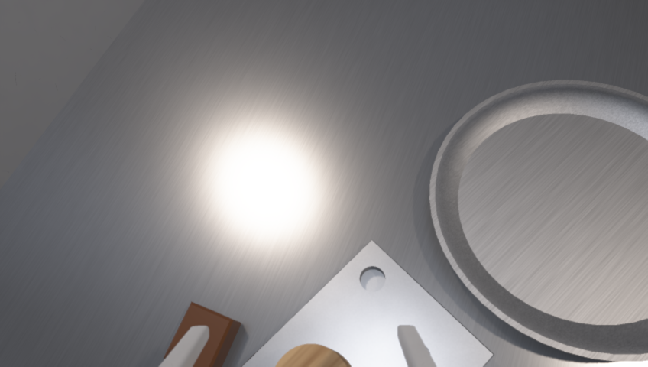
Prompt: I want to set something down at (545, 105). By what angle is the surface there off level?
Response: 28°

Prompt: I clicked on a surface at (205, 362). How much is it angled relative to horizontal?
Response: 0°

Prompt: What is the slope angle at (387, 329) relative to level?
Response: 0°

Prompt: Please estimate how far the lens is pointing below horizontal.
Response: 63°

